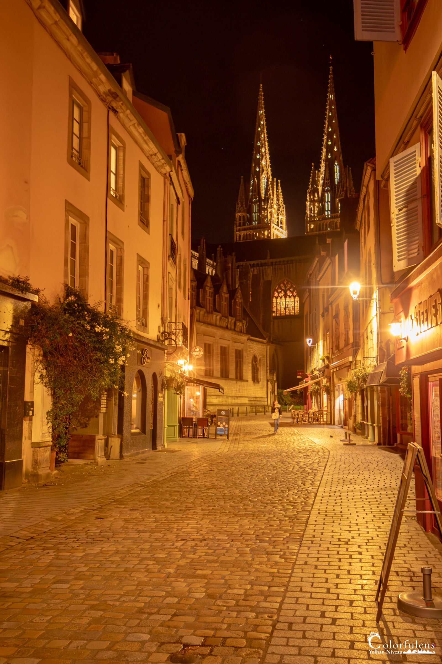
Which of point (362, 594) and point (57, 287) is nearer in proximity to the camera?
point (362, 594)

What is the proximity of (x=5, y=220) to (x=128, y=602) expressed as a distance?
7.59 metres

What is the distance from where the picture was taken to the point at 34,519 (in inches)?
313

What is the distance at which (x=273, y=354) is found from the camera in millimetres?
66938

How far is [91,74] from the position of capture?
14266 millimetres

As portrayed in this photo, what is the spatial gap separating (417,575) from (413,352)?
2.96 meters

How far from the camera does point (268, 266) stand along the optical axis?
78938 mm

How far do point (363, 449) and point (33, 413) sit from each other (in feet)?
35.6

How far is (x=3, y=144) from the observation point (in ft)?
34.2

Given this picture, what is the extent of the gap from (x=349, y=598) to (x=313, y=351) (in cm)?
4342

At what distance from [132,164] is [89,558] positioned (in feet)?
44.4

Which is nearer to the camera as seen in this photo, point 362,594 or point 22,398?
point 362,594

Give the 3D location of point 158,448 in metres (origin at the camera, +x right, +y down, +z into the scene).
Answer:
(-1.99, 3.66, 19.12)

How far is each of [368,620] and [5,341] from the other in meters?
7.86

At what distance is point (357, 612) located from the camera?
449 centimetres

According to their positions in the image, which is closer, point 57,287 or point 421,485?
point 421,485

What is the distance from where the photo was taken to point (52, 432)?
472 inches

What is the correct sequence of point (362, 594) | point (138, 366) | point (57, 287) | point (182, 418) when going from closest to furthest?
point (362, 594) → point (57, 287) → point (138, 366) → point (182, 418)

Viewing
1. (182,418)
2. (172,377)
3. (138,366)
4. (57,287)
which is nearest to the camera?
(57,287)

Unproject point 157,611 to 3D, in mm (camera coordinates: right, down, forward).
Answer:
(-476, 2093, 4539)

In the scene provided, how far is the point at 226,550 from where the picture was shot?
6469mm

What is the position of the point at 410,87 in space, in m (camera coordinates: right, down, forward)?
(2.48, -3.18, 7.89)

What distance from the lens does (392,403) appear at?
19062mm
